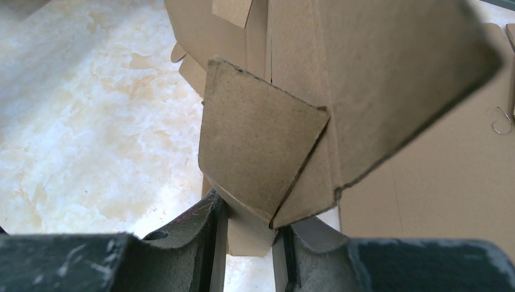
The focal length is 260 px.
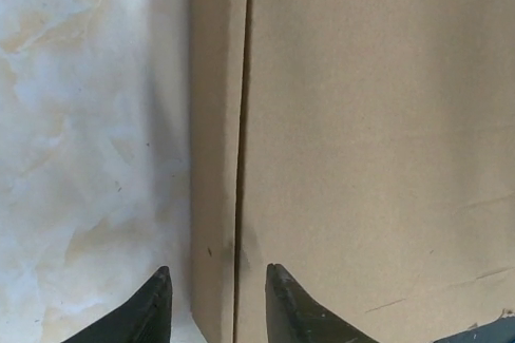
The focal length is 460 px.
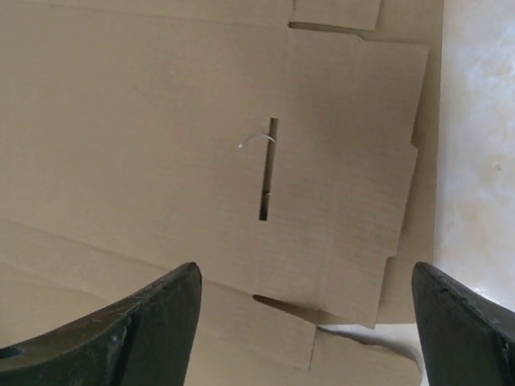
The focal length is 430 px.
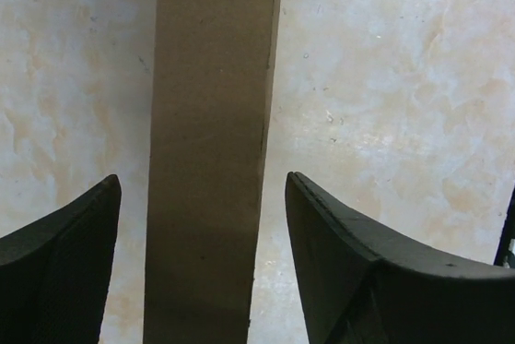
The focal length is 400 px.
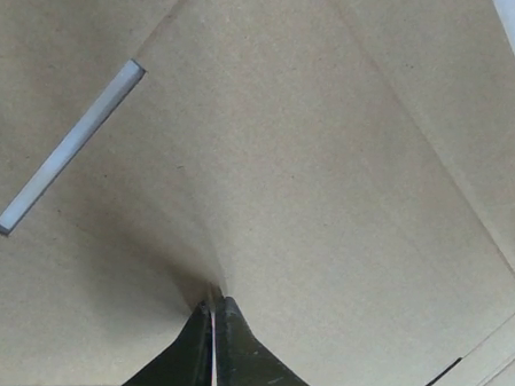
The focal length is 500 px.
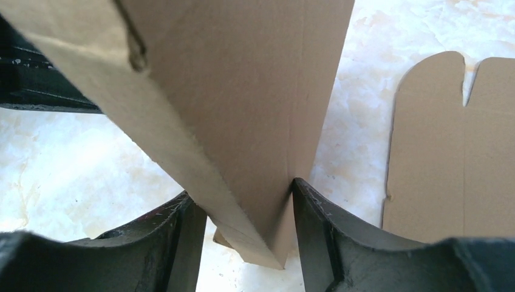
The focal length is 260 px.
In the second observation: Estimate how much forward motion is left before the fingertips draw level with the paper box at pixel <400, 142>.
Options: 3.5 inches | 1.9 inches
1.9 inches

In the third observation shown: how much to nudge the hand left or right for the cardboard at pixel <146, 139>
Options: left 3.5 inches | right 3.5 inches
left 3.5 inches

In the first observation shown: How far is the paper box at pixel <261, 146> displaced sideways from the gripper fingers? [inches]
Right 0.2 inches

